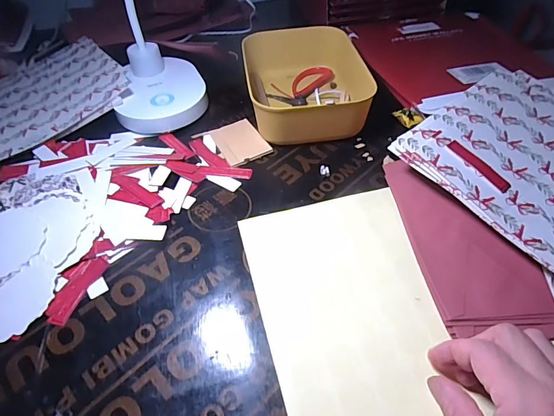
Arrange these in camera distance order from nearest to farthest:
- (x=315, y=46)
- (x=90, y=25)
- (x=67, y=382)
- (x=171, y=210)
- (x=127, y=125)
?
1. (x=67, y=382)
2. (x=171, y=210)
3. (x=127, y=125)
4. (x=315, y=46)
5. (x=90, y=25)

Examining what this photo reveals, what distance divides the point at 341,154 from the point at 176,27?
40.9 centimetres

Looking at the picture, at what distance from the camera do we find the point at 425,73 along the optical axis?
0.460 metres

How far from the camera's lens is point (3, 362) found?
0.272 m

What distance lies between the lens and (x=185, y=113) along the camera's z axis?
1.534 ft

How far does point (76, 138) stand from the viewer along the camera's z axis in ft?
1.483

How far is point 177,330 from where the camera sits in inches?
11.23

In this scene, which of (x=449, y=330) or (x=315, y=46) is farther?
(x=315, y=46)

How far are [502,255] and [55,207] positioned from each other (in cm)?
40.7

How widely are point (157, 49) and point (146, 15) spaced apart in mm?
146

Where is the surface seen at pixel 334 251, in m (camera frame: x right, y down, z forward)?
(0.053, 0.040, 0.339)

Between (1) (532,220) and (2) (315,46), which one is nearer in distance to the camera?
(1) (532,220)

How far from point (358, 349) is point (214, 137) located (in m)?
0.292

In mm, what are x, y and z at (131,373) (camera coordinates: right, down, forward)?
(-104, 118, 265)

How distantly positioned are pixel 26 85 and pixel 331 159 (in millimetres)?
443

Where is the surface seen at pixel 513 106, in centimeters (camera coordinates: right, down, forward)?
(23.4, -10.0, 36.8)

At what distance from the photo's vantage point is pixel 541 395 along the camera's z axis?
0.610 ft

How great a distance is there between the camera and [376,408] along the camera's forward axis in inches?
9.59

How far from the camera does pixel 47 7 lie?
694 mm

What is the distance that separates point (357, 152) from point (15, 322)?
0.357 metres

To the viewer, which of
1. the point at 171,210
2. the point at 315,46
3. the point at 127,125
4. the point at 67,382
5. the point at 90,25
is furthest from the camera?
the point at 90,25

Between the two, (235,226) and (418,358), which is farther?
(235,226)

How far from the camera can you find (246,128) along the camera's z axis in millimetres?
454
